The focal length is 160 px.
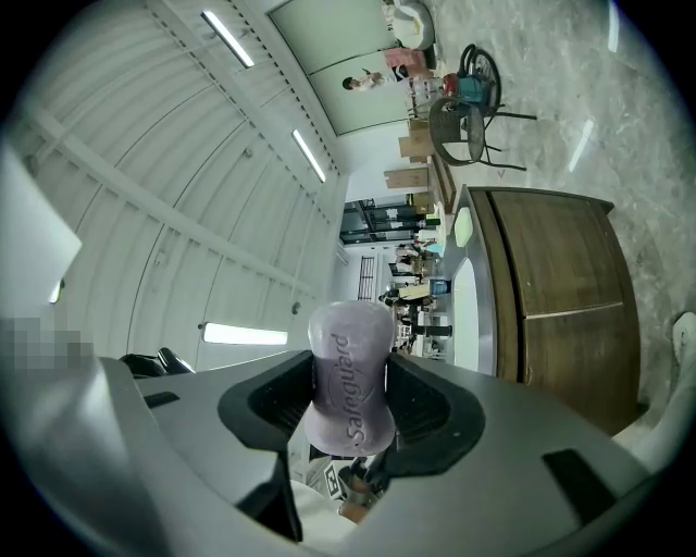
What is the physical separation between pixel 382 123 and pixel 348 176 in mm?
1879

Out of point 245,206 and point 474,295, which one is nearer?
point 474,295

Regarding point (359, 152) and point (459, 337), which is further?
point (359, 152)

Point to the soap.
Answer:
(350, 354)

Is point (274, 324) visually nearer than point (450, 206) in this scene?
Yes

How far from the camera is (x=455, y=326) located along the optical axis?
23.36 inches

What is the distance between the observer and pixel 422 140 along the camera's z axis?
3.079 m

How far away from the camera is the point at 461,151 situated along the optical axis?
1.926 metres

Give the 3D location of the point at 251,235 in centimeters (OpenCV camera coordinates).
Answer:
(-134.5, -50.5, 200.4)

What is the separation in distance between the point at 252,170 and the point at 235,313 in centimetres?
196.9

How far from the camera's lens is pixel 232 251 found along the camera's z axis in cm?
157.2

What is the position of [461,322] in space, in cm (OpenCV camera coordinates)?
(40.1, 18.1, 51.9)

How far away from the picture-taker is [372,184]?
194.38 inches

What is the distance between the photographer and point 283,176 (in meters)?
2.498

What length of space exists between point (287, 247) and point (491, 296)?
281.3 cm

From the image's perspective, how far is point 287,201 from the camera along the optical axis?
2651 millimetres

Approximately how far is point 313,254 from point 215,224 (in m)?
2.065

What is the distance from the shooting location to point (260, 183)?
2.065m
